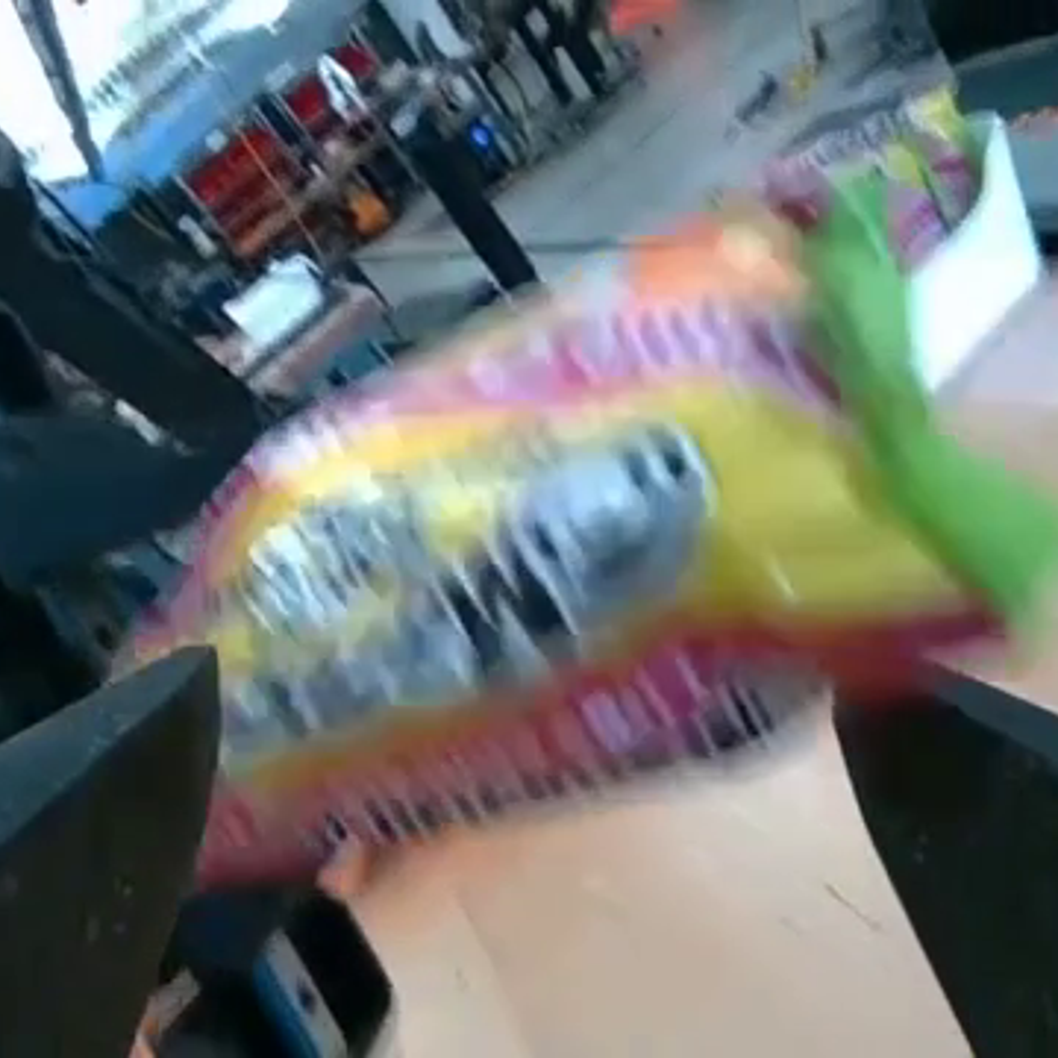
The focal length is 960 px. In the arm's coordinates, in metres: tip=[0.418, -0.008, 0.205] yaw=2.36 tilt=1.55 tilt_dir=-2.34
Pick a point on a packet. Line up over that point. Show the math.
Packet: at (589, 574)
Going straight down, the gripper lands at: (530, 691)
Offset right in the image ≈ 0.015 m
Offset up in the image ≈ -0.008 m, ignoring height (the point only appears above the landing spot because of the viewpoint)
Image right, in the arm's axes = (cos(yaw), sin(yaw)) = (cos(2.36), sin(2.36)) = (-0.710, 0.704)
Image up, in the arm's axes = (-sin(yaw), cos(yaw)) = (-0.704, -0.710)
Move = offset right × image right + offset up × image up = 0.015 × (-0.710, 0.704) + (-0.008) × (-0.704, -0.710) = (-0.005, 0.016) m
Goal = tip + move = (0.418, -0.008) + (-0.005, 0.016) = (0.413, 0.008) m
Length of the move = √((-0.005)² + 0.016²) = 0.017 m
Lined up before moving (within 0.02 m)? 0.017 < 0.02, so yes
